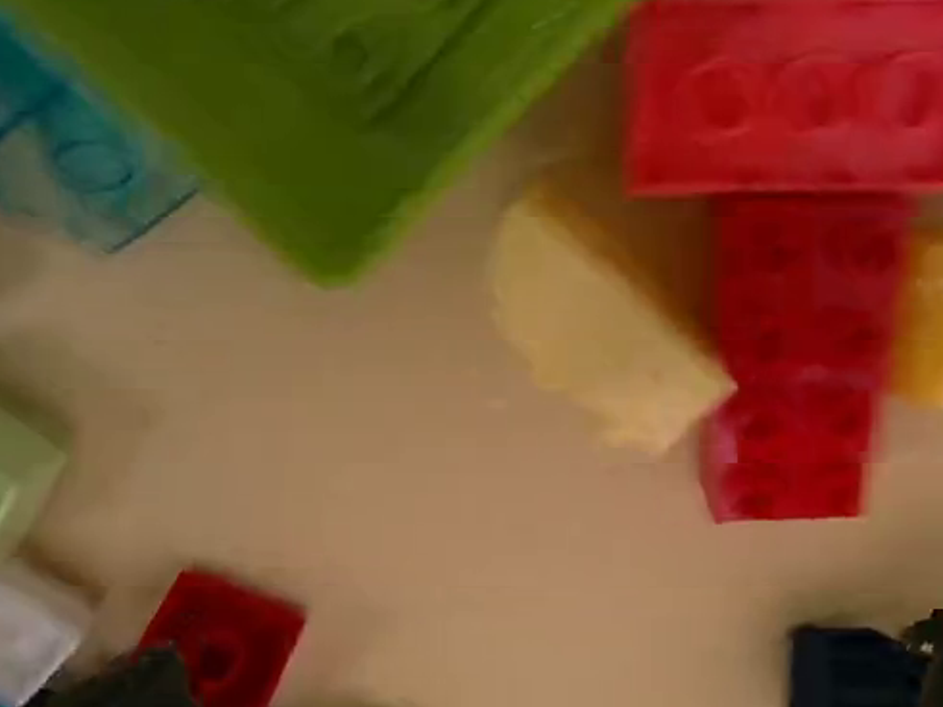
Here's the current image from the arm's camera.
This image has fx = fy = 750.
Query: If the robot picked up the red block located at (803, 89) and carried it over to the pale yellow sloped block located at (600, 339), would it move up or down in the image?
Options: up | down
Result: down
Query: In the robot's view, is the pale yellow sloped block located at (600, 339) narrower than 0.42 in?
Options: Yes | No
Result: No
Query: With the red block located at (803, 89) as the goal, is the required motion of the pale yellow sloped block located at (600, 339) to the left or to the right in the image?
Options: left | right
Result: right
